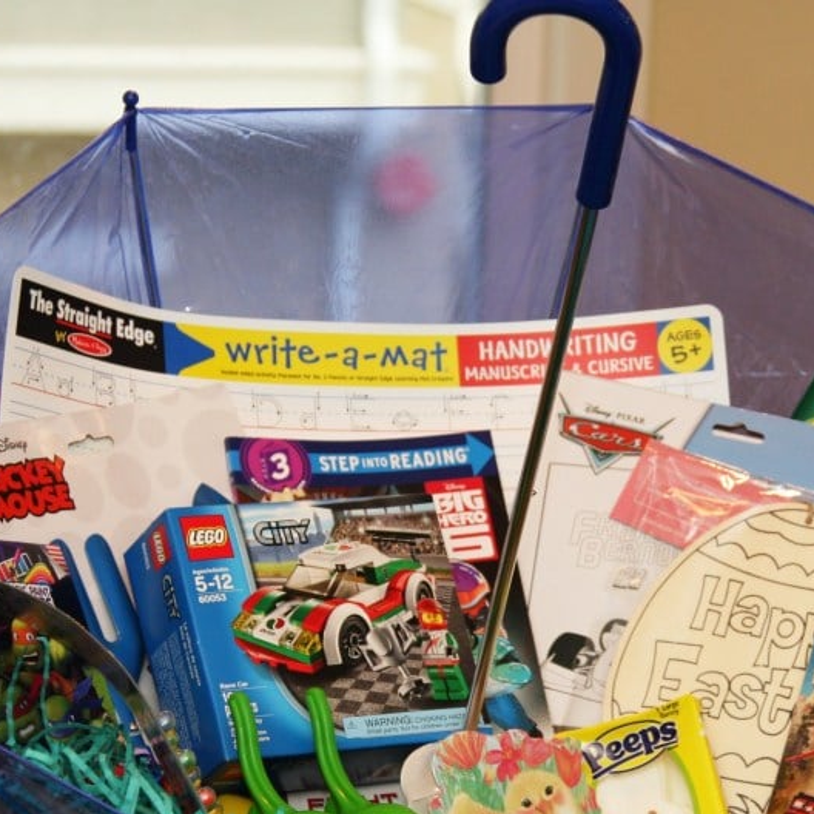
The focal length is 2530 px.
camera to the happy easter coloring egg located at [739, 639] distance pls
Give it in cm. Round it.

about 145 centimeters

